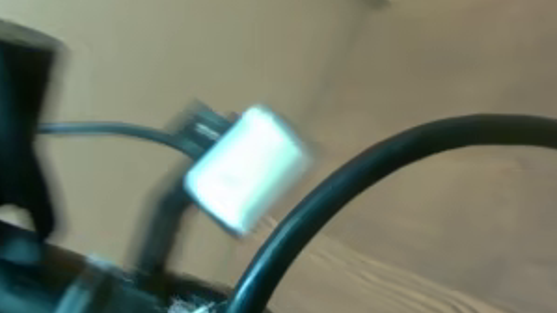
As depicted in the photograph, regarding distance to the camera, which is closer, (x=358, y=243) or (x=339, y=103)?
(x=358, y=243)

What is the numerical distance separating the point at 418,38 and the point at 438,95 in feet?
0.478

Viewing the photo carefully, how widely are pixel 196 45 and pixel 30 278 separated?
2.341ft

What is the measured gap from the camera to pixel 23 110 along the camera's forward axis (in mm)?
186

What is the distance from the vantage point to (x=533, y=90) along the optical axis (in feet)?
1.794

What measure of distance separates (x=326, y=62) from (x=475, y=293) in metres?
0.553

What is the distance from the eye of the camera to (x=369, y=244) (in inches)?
24.83

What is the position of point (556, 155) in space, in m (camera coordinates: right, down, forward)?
(0.214, -0.002, 0.484)

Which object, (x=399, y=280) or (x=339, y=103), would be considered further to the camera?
(x=339, y=103)

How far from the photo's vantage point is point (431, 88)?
27.45 inches

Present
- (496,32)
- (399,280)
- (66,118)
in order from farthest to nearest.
(66,118), (496,32), (399,280)

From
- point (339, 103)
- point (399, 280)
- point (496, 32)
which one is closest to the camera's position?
point (399, 280)

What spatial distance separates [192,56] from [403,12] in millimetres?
312

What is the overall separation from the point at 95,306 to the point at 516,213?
1.260 ft

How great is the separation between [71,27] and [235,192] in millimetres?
684

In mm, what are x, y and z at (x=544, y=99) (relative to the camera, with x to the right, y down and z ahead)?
(227, -49, 529)

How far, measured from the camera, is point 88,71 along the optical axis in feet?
2.676

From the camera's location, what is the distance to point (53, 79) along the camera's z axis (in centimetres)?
20.0

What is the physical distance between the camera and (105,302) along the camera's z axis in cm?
19.1

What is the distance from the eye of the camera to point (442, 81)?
2.256ft

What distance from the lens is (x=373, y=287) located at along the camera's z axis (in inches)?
23.21

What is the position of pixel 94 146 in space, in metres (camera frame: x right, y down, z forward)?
(-0.257, -0.015, 0.826)

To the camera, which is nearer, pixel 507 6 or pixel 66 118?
pixel 507 6
